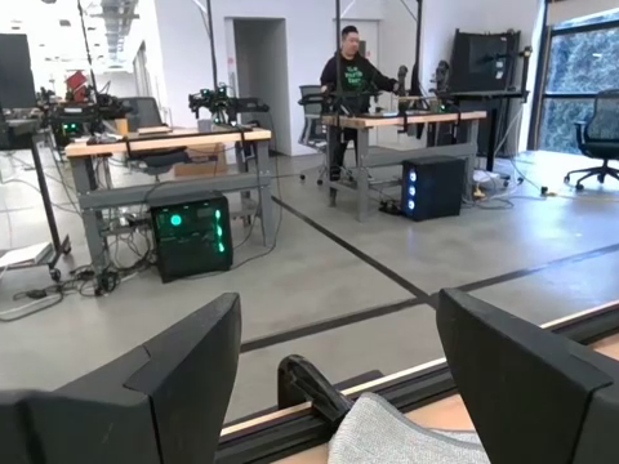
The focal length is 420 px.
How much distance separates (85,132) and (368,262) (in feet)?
6.665

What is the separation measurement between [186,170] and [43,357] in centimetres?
157.1

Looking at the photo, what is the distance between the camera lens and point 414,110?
11.331ft

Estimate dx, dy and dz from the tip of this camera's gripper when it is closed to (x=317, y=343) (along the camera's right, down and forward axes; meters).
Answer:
(0.028, 0.474, 1.739)

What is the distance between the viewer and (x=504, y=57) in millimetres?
3913

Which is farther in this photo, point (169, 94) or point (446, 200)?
point (169, 94)

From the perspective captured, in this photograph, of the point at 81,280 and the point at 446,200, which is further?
the point at 446,200

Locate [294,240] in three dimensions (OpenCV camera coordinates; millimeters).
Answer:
(-113, 62, 3103)

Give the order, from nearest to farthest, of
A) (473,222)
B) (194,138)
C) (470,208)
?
(194,138)
(473,222)
(470,208)

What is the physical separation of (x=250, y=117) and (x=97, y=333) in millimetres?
1905

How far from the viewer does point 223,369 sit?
8.8 centimetres

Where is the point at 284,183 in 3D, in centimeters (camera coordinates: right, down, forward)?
(-28.8, -54.4, 471.1)

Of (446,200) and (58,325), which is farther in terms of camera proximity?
(446,200)

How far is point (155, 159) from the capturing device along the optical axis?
2881 mm

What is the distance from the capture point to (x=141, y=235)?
2.795 metres

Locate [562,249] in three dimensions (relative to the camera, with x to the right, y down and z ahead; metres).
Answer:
(1.655, 0.114, 2.759)

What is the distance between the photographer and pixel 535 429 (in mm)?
69

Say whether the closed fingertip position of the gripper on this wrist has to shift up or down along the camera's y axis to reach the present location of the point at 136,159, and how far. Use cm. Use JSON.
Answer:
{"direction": "up", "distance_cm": 49.2}

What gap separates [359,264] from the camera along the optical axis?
2.632 meters

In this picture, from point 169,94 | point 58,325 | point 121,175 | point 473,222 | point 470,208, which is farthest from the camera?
point 169,94

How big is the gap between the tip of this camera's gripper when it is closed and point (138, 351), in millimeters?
53

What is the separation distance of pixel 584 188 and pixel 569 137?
1265mm

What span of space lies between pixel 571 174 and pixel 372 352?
3.782 metres

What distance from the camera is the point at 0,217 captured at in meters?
3.578

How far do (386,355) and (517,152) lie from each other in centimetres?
465.6

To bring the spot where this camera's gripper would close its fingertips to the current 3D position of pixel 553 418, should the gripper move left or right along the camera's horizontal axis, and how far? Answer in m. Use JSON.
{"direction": "right", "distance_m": 0.031}

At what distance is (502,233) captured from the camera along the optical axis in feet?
10.020
